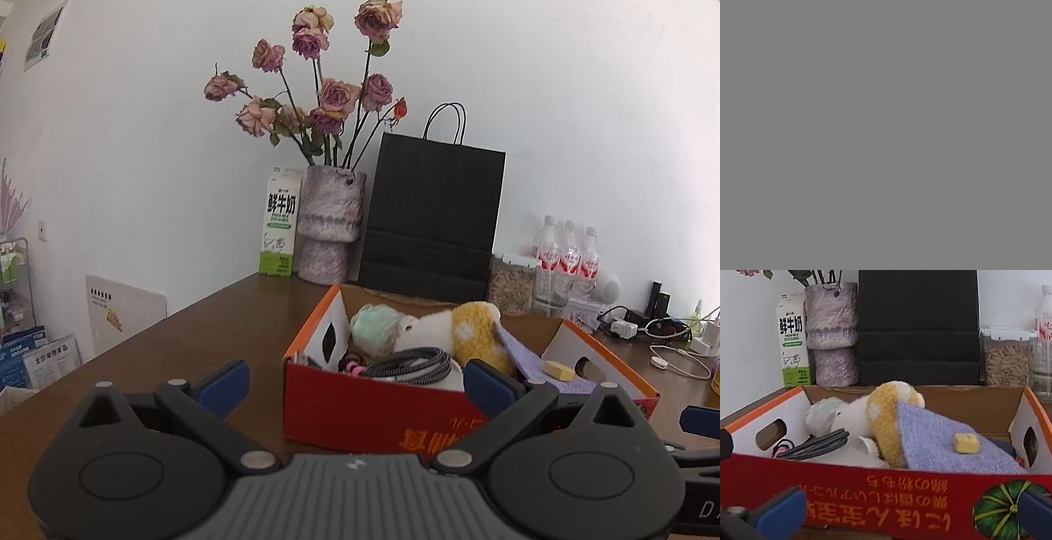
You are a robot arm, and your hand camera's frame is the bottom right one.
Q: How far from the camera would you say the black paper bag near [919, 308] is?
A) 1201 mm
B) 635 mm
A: B
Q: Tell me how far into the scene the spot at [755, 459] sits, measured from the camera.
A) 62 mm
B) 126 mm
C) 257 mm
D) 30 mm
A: C
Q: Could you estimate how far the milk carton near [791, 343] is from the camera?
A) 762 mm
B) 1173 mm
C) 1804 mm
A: A
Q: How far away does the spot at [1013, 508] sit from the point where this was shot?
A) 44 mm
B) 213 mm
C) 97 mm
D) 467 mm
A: B
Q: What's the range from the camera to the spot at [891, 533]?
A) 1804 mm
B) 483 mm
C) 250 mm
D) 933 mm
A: C
